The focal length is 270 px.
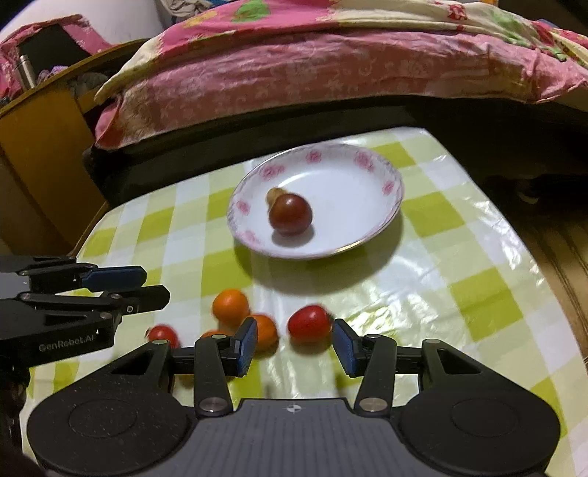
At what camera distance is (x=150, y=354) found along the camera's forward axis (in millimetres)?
77

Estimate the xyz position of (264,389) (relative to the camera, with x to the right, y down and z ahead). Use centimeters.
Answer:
(-2.4, 9.9, 19.0)

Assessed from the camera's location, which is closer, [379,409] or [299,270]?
[379,409]

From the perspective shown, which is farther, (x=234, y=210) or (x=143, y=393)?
(x=234, y=210)

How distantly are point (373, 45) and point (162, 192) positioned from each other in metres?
0.391

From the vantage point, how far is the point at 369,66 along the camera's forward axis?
11.93 inches

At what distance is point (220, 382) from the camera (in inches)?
2.58

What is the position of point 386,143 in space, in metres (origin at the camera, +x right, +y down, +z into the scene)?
(0.127, -0.163, 0.343)

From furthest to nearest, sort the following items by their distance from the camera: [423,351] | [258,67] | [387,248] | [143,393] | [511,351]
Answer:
[258,67]
[387,248]
[511,351]
[423,351]
[143,393]

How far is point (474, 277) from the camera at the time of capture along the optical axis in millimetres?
201

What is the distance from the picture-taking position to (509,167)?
391mm

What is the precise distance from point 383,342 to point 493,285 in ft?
0.561

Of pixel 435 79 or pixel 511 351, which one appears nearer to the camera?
pixel 511 351

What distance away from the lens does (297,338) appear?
0.656 feet

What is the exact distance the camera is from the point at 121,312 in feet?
0.503

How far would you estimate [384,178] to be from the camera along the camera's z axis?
10.74 inches

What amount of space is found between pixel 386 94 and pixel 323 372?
1.211 ft

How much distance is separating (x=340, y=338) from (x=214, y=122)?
0.378m

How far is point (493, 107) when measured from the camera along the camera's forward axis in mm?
313

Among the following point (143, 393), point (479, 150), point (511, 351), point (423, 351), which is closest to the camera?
point (143, 393)

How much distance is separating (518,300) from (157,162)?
0.513m

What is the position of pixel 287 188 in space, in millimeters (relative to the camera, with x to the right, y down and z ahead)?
(-10, -85, 319)

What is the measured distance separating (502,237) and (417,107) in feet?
0.795
